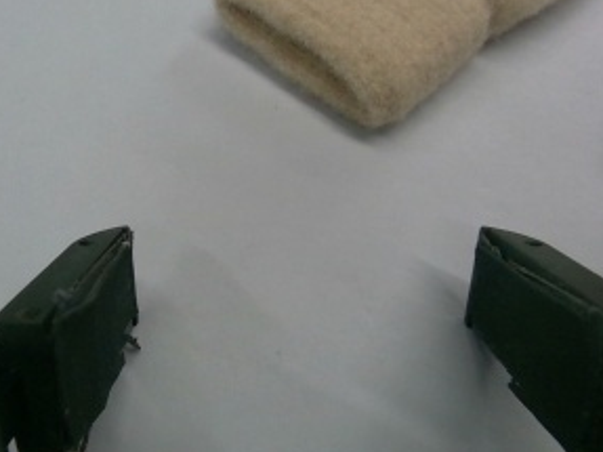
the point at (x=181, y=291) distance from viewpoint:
10.7 centimeters
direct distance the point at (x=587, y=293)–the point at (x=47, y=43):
16.4 centimeters
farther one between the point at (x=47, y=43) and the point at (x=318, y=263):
The point at (x=47, y=43)
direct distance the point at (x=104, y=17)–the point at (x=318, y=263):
11.7 centimeters
